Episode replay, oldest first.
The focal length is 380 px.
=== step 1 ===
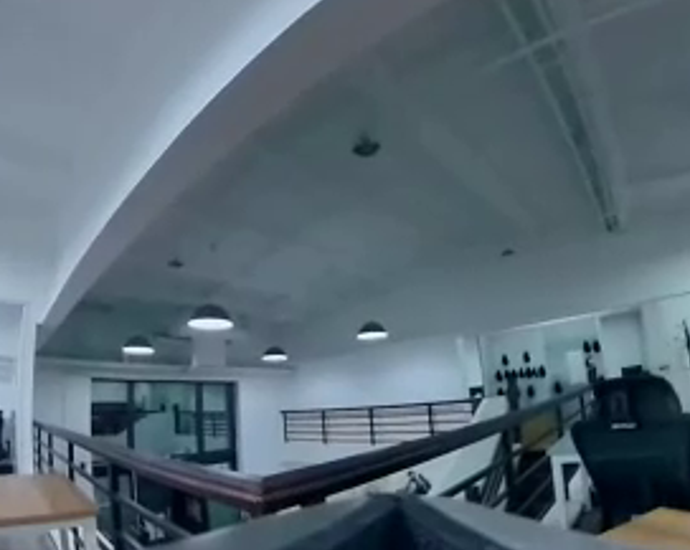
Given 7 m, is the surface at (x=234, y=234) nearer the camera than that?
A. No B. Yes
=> B
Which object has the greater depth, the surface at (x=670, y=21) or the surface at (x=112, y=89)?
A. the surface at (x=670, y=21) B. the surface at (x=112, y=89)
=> B
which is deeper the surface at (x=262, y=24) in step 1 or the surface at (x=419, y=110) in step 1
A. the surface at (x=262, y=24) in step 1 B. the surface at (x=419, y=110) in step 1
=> B
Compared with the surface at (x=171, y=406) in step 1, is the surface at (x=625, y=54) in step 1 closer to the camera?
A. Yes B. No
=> A
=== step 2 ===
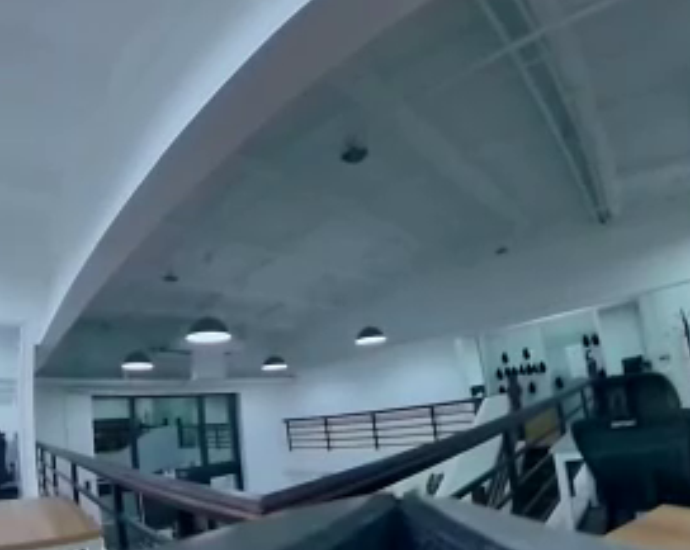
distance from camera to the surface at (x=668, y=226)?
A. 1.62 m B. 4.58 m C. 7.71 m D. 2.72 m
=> B
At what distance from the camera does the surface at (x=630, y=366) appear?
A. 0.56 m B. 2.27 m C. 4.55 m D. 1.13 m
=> C
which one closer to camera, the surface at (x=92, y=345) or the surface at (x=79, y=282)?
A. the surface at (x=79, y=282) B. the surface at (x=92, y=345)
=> A
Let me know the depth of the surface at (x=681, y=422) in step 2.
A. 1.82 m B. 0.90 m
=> B
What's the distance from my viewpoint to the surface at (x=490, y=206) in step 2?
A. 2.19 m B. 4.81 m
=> B
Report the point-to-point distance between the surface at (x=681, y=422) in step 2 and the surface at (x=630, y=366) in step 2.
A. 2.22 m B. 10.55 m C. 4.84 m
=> C
